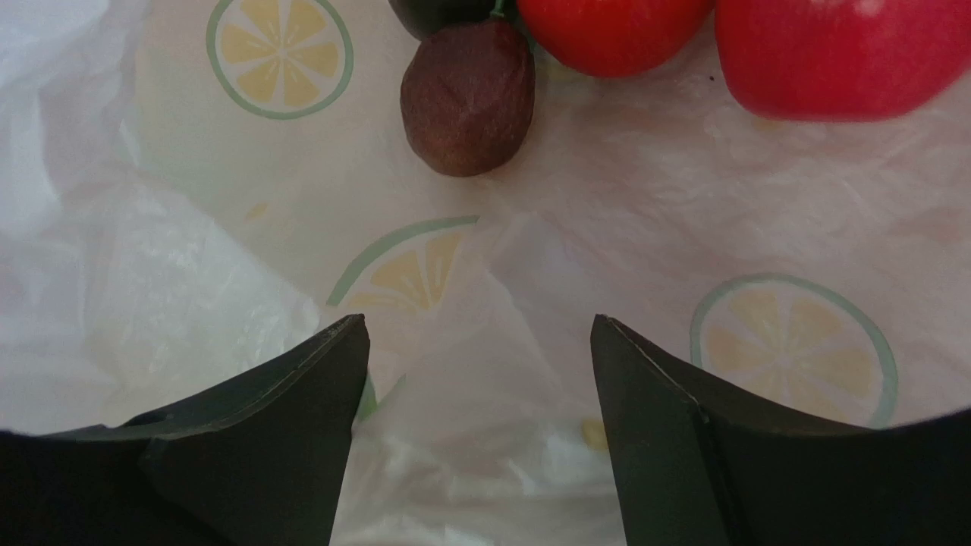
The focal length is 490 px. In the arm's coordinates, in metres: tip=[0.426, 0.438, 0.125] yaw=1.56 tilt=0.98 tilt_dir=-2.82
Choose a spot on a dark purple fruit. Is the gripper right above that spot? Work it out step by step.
Dark purple fruit: at (466, 97)
Going straight down, the gripper lands at: (527, 317)
Error right in the image ~ -0.016 m
Error up in the image ~ 0.083 m
Image right, in the arm's axes = (cos(yaw), sin(yaw)) = (cos(1.56), sin(1.56)) = (0.011, 1.000)
Image up, in the arm's axes = (-sin(yaw), cos(yaw)) = (-1.000, 0.011)
Move = error right * image right + error up * image up = -0.016 * (0.011, 1.000) + 0.083 * (-1.000, 0.011) = (-0.083, -0.015) m
Target = tip + move = (0.426, 0.438) + (-0.083, -0.015) = (0.343, 0.423) m
Distance to move = sqrt((-0.083)**2 + (-0.015)**2) = 0.084 m
Lined up (within 0.02 m)? 0.084 >= 0.02, so no
